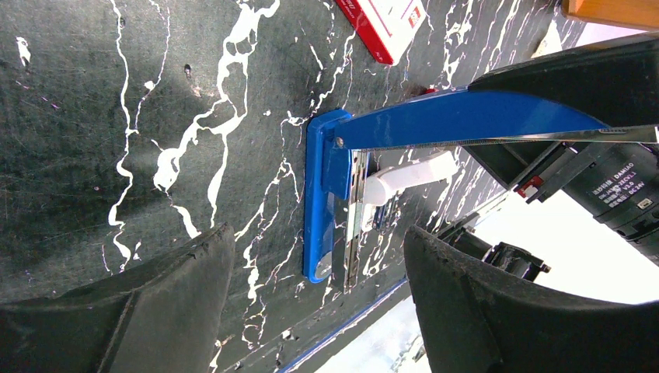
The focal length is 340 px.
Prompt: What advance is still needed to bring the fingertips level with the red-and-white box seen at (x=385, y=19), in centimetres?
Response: The red-and-white box seen at (x=385, y=19) is 10.9 centimetres ahead.

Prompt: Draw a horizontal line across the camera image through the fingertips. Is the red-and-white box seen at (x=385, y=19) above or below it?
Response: In the camera image, the red-and-white box seen at (x=385, y=19) is above the fingertips.

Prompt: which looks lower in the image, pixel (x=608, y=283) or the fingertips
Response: In the image, pixel (x=608, y=283) appears lower than the fingertips.

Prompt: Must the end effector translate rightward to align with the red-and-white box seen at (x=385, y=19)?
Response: yes

